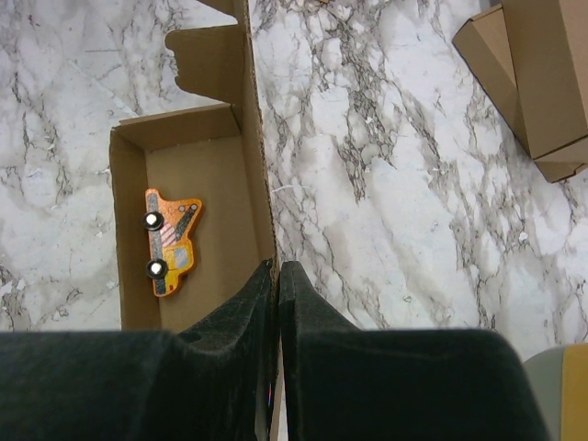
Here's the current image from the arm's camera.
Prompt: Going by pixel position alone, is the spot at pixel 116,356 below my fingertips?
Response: Yes.

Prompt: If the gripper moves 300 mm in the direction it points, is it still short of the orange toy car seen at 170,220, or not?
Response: No.

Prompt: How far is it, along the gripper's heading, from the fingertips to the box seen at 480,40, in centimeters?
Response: 31.4 cm.

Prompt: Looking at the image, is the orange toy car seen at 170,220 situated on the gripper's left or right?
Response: Left.

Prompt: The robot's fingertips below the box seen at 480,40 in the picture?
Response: Yes.

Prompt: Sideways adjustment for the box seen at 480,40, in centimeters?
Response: Right: 21.2 cm.

